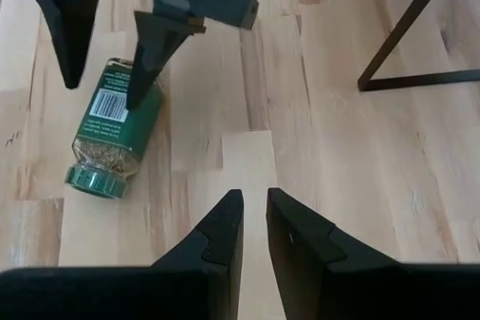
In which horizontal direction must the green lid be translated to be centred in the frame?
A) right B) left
A
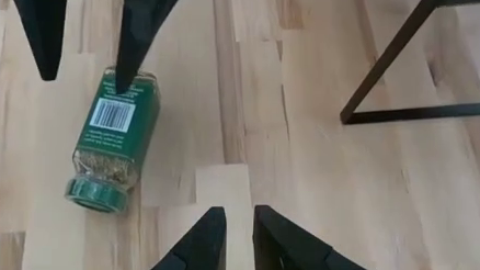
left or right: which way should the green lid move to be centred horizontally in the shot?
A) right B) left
A
